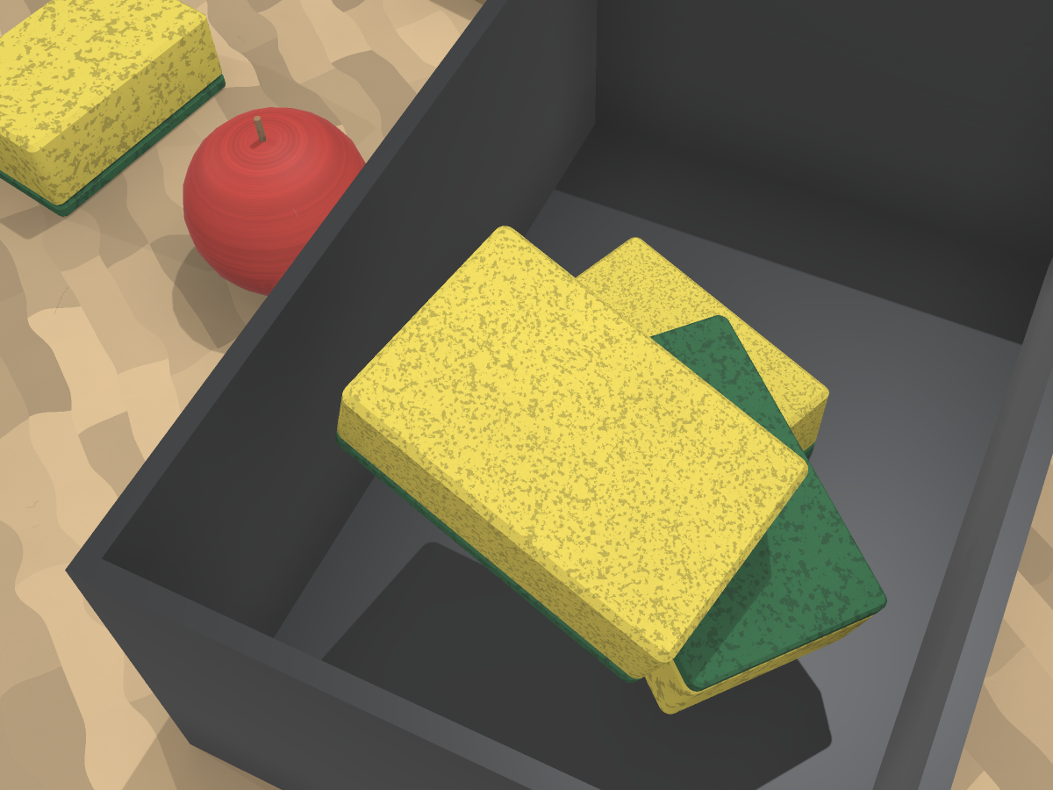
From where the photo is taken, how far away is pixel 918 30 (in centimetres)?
44.2

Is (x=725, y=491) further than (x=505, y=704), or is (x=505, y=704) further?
(x=505, y=704)

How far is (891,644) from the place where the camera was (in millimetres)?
415

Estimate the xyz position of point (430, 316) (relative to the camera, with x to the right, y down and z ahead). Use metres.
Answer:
(-0.024, -0.020, 0.335)

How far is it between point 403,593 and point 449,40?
270 mm

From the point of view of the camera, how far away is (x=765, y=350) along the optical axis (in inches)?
17.09

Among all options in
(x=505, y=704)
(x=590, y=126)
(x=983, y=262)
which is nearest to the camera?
(x=505, y=704)

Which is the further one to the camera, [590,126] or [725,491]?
[590,126]

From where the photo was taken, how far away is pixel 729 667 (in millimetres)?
347

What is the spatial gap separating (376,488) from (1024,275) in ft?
0.838

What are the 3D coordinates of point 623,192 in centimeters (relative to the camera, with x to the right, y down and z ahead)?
(3.9, -8.1, 52.6)

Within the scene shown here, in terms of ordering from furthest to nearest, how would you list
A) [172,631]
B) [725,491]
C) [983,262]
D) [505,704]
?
[983,262] → [505,704] → [725,491] → [172,631]

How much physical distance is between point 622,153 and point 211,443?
0.258 metres

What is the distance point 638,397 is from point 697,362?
57 millimetres

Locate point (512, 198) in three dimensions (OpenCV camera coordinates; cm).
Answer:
(-0.5, -7.2, 48.5)

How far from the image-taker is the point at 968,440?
0.456m

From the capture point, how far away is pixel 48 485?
0.461m

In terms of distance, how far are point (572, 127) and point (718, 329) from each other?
0.518 ft

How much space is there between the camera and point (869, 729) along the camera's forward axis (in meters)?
0.400

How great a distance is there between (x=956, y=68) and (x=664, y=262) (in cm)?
11.8

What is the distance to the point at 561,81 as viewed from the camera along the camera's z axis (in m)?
0.490

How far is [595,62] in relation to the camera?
520 mm

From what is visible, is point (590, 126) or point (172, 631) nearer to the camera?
point (172, 631)
